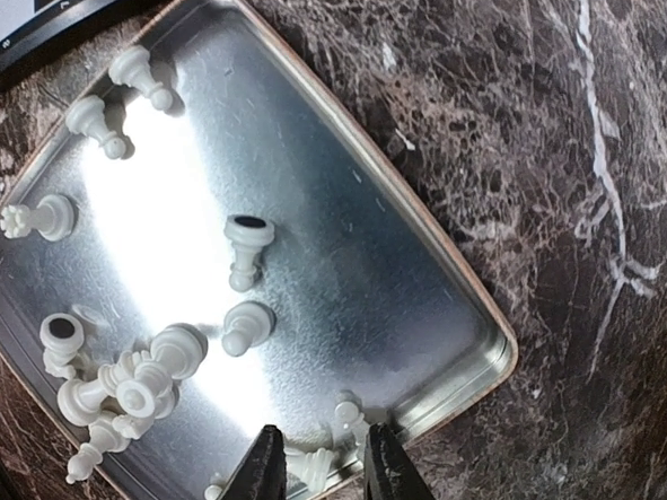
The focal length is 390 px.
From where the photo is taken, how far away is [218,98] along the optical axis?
117 millimetres

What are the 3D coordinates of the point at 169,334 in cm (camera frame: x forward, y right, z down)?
(12.4, -5.7, 3.0)

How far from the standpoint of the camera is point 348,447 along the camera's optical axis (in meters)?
0.132

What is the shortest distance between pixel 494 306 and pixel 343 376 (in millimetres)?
57

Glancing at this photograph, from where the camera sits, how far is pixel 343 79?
11.8cm

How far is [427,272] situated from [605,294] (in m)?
0.079

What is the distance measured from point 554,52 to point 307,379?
15.1 cm

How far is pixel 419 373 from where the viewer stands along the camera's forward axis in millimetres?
131

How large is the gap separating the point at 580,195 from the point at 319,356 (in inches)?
4.41

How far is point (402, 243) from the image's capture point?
0.410 ft

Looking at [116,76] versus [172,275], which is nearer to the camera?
[116,76]

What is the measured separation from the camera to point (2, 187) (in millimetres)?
122

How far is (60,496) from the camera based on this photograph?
0.478ft

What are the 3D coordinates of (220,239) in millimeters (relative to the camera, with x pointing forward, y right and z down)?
(124, -37, -3)

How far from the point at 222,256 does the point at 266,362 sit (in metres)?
0.040

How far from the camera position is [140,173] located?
121mm

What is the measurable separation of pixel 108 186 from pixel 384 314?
4.22 inches

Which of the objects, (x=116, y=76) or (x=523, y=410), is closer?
(x=116, y=76)

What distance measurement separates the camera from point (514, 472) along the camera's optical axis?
141mm

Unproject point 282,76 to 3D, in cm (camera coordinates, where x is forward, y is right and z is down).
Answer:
(11.7, -1.6, -5.7)
